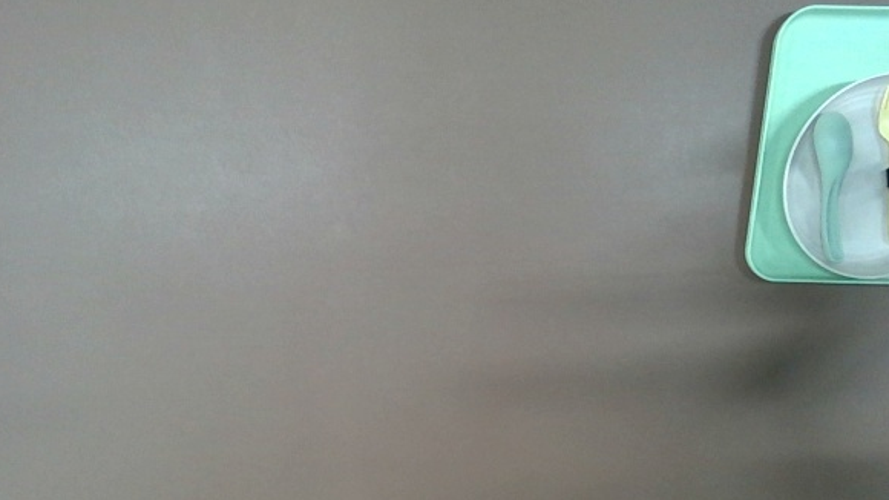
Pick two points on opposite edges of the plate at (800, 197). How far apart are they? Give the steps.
Real size ≈ 18.1 cm
Opposite edges: (837, 92), (837, 273)
Size in the image = 273 - 92 = 181 px
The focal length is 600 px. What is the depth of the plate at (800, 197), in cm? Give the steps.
Depth = focal length · real size / size in the image = 600 · 18.1 / 181 = 60.0 cm
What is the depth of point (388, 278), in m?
0.63
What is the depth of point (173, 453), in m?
0.67
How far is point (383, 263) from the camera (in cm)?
62.8
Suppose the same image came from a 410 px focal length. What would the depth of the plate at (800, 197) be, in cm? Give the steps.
Depth = focal length · real size / size in the image = 410 · 18.1 / 181 = 41.0 cm
